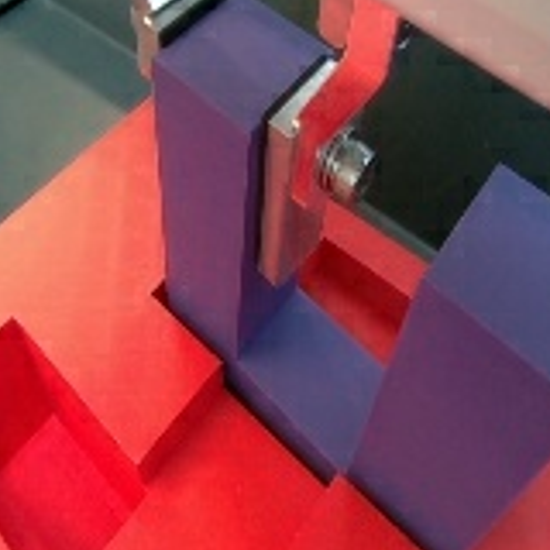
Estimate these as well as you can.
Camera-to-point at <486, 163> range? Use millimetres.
232

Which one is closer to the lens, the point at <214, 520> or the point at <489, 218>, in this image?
point at <489, 218>

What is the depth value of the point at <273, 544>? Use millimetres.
139

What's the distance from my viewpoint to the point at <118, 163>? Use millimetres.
205

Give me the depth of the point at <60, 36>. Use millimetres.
356

